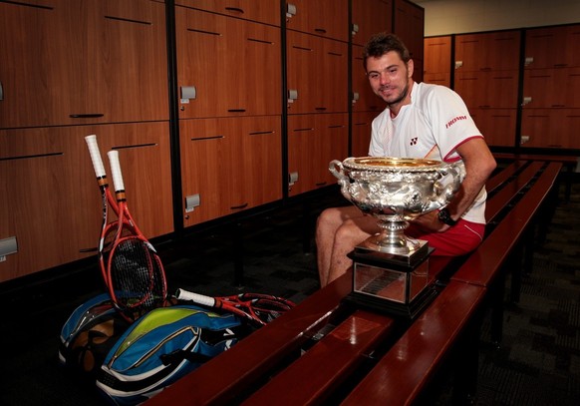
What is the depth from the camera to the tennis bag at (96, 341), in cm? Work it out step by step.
Opposite edges: (111, 301), (67, 368)
Physical size across the line of sight ~ 30.6 cm
Apparent size = sqrt((111 - 67)**2 + (368 - 301)**2) = 80 px
Focal length ~ 480 px
Distance from the camera = focal length * physical size / apparent size = 480 * 30.6 / 80 = 183.6 cm
